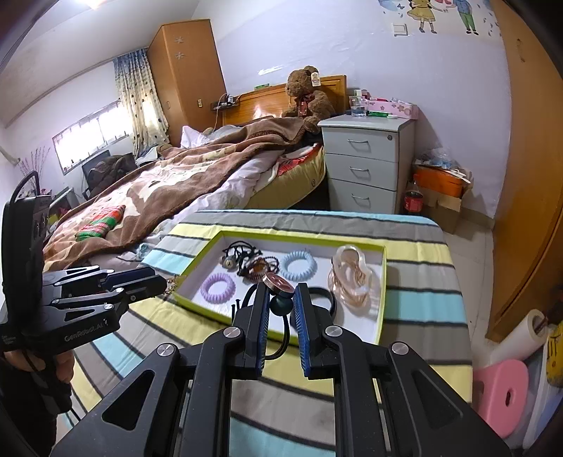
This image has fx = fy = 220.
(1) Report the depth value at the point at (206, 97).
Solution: Around 184.6 centimeters
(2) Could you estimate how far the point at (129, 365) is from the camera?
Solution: Around 21.1 centimeters
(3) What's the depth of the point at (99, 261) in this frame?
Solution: Around 51.6 centimeters
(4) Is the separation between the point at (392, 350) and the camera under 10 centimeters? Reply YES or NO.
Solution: YES
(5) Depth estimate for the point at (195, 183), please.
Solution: Around 93.1 centimeters
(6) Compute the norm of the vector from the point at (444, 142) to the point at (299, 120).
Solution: Around 87.7 centimeters
